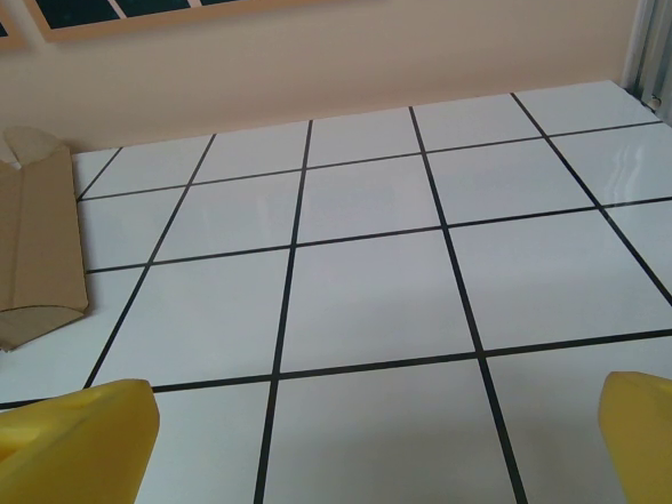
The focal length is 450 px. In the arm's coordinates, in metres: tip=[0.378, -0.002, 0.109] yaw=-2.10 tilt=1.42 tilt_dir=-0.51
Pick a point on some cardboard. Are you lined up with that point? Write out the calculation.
Cardboard: at (41, 263)
Where the gripper would land if it went straight down: below the image
Error right in the image ≈ -0.246 m
Error up in the image ≈ 0.193 m
Image right, in the arm's axes = (cos(yaw), sin(yaw)) = (cos(-2.10), sin(-2.10)) = (-0.505, -0.863)
Image up, in the arm's axes = (-sin(yaw), cos(yaw)) = (0.863, -0.505)
Move = error right * image right + error up * image up = -0.246 * (-0.505, -0.863) + 0.193 * (0.863, -0.505) = (0.291, 0.115) m
Target = tip + move = (0.378, -0.002) + (0.291, 0.115) = (0.669, 0.113) m
Distance to move = sqrt(0.291^2 + 0.115^2) = 0.313 m
Lined up (within 0.02 m)? 0.313 >= 0.02, so no
